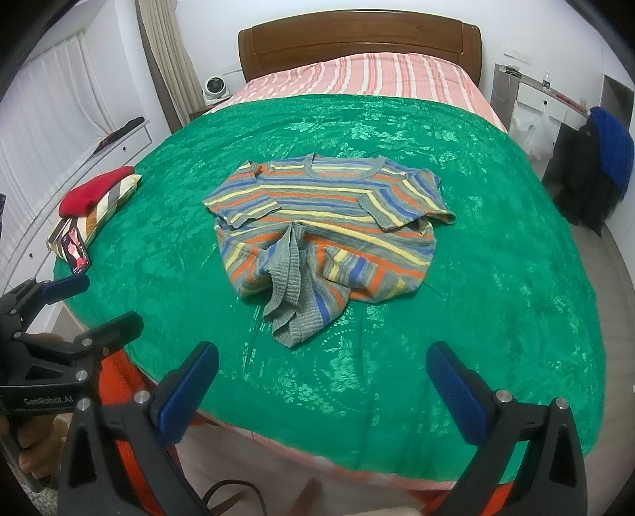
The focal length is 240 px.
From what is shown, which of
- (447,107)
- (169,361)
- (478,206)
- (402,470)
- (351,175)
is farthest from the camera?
(447,107)

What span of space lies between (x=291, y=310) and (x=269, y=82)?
173.0cm

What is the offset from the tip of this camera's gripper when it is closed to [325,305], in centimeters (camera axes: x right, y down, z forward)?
(0.6, 0.4, 17.6)

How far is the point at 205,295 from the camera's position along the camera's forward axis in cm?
36.5

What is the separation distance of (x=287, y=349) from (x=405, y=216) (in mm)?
265

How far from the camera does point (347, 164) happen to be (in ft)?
1.61

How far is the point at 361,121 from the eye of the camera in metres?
0.65

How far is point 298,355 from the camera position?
295 mm

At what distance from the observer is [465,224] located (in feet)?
1.15

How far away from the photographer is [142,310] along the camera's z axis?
14.45 inches

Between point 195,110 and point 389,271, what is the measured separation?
241.9 cm

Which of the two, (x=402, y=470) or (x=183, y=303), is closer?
(x=402, y=470)

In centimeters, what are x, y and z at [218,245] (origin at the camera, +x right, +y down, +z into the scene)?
(-18.5, -5.0, 41.9)

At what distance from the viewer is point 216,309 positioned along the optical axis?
34.8 cm

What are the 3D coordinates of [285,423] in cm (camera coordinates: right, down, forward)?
(-4.1, 18.3, 25.6)

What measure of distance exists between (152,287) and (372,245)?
1.319ft

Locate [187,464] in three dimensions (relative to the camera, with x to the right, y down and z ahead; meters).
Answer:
(-0.518, 0.750, 0.635)

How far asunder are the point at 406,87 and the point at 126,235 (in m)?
1.41

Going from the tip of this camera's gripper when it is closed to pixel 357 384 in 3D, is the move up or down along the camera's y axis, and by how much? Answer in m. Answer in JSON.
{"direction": "down", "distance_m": 0.094}

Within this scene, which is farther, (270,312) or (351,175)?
(351,175)

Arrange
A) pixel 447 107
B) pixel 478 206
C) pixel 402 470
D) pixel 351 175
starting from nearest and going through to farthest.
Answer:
pixel 402 470 → pixel 478 206 → pixel 351 175 → pixel 447 107

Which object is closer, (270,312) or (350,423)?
(350,423)

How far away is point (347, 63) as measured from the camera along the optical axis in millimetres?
1090

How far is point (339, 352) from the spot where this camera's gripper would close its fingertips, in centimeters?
17.1

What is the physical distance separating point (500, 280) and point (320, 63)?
1689mm

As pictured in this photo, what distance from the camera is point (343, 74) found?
3.574ft

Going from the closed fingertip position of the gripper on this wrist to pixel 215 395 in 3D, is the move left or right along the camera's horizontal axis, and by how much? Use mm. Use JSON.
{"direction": "left", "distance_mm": 142}
